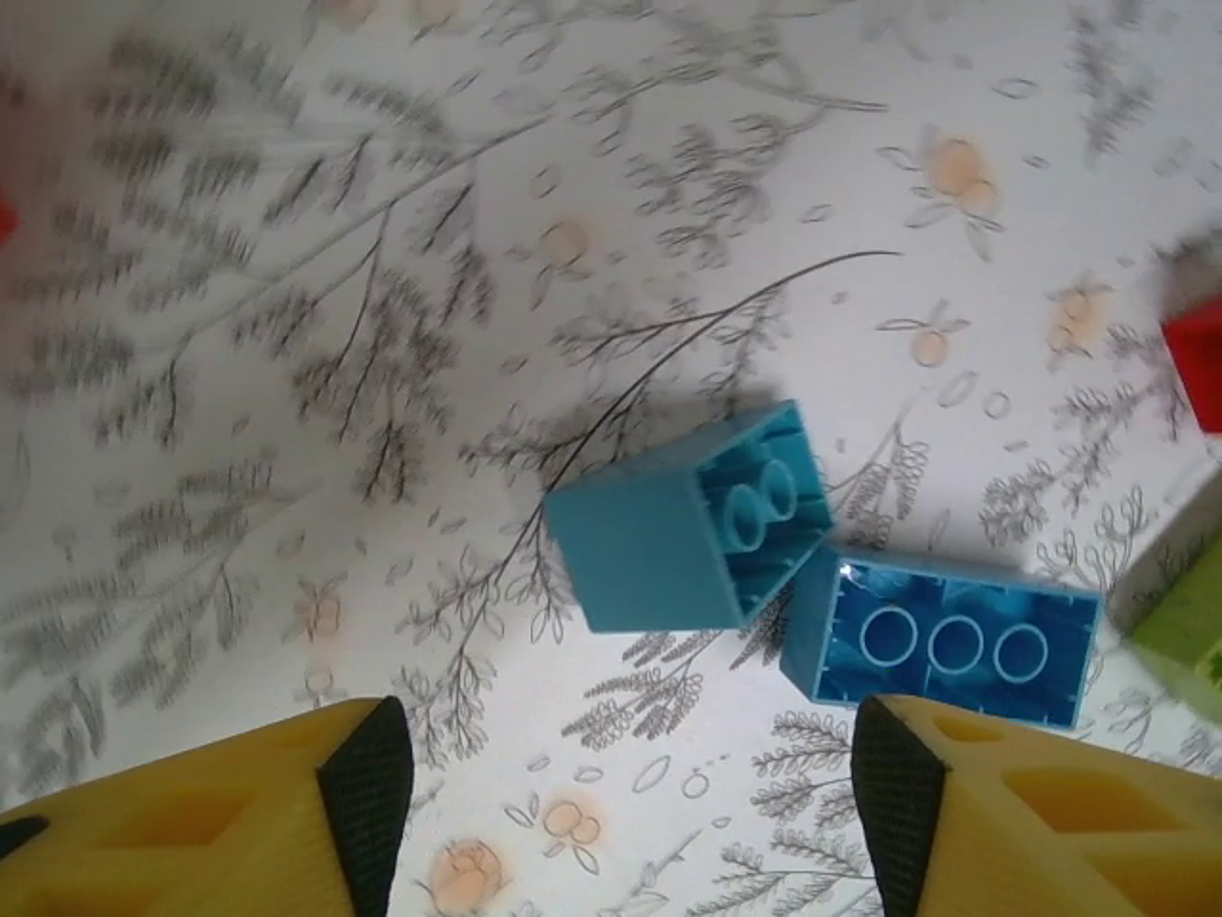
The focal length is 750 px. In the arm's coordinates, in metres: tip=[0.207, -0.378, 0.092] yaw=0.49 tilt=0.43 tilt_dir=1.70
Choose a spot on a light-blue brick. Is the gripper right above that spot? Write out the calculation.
Light-blue brick: pixel (692, 520)
Spot straight below the gripper: (581, 610)
Offset right in the picture ≈ 0.017 m
Offset up in the picture ≈ 0.021 m
Picture right, in the arm's axes = (cos(yaw), sin(yaw)) = (cos(0.49), sin(0.49)) = (0.882, 0.471)
Picture up, in the arm's axes = (-sin(yaw), cos(yaw)) = (-0.471, 0.882)
Move = offset right × picture right + offset up × picture up = 0.017 × (0.882, 0.471) + 0.021 × (-0.471, 0.882) = (0.005, 0.027) m
Goal = tip + move = (0.207, -0.378) + (0.005, 0.027) = (0.212, -0.351) m
Distance to move = √(0.005² + 0.027²) = 0.027 m
Lined up (within 0.02 m)? 0.027 ≥ 0.02, so no
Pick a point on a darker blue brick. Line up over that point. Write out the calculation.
Darker blue brick: pixel (938, 639)
Spot straight below the gripper: (581, 610)
Offset right in the picture ≈ 0.078 m
Offset up in the picture ≈ -0.010 m
Picture right, in the arm's axes = (cos(yaw), sin(yaw)) = (cos(0.49), sin(0.49)) = (0.882, 0.471)
Picture up, in the arm's axes = (-sin(yaw), cos(yaw)) = (-0.471, 0.882)
Move = offset right × picture right + offset up × picture up = 0.078 × (0.882, 0.471) + (-0.010) × (-0.471, 0.882) = (0.074, 0.028) m
Goal = tip + move = (0.207, -0.378) + (0.074, 0.028) = (0.281, -0.350) m
Distance to move = √(0.074² + 0.028²) = 0.079 m
Lined up to begin with (within 0.02 m)? 0.079 ≥ 0.02, so no
